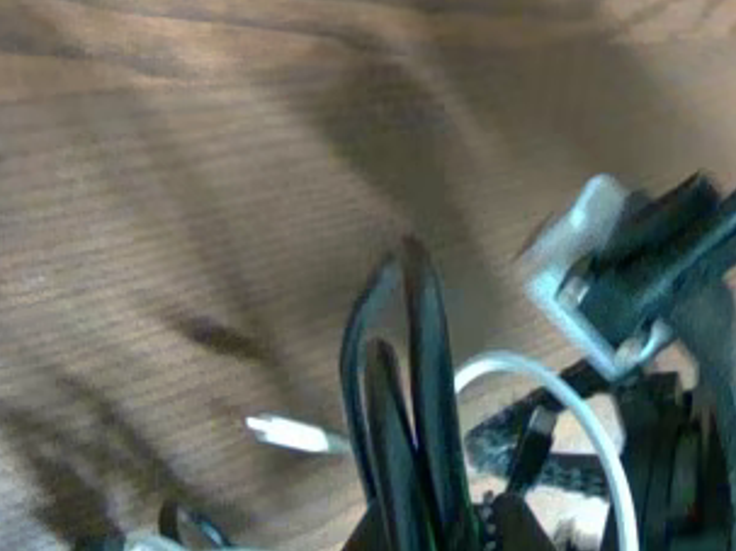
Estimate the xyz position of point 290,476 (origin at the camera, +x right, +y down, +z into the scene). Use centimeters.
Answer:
(-2.6, 7.0, 27.9)

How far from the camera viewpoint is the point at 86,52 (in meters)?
0.251

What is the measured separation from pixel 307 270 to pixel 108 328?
0.073m

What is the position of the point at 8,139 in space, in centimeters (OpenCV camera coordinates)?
(-10.2, -3.9, 23.6)

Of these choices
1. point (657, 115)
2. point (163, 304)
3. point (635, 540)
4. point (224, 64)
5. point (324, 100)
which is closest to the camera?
point (635, 540)

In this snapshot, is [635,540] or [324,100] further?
[324,100]

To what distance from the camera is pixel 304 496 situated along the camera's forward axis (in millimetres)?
282

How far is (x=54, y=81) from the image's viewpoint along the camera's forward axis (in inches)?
9.66

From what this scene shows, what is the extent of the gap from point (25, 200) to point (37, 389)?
5.4 centimetres

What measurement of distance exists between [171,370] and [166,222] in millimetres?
47

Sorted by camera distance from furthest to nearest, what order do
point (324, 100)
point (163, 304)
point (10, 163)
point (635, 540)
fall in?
point (324, 100) > point (163, 304) > point (10, 163) > point (635, 540)

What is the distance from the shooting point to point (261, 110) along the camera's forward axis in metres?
0.286

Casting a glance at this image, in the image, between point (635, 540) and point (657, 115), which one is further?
point (657, 115)

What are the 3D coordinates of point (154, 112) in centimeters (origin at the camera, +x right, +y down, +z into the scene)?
(-6.8, -5.3, 26.3)

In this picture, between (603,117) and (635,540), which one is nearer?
(635,540)

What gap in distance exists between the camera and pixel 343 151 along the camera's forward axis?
12.03 inches

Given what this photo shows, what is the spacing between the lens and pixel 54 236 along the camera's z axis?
241 millimetres

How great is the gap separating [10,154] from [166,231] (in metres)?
0.050

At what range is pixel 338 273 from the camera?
0.983ft

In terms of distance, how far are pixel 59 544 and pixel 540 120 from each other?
27.0 centimetres

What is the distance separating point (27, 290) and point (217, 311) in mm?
58

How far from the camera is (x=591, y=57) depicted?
16.05 inches

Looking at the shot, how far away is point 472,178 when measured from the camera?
346mm
